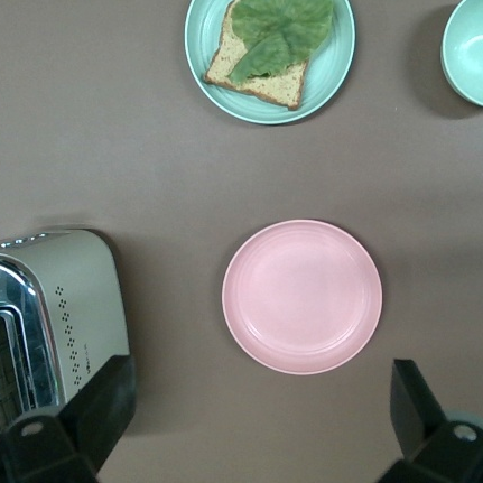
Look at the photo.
- pale pink plate position in the image: [303, 295]
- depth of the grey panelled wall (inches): not in view
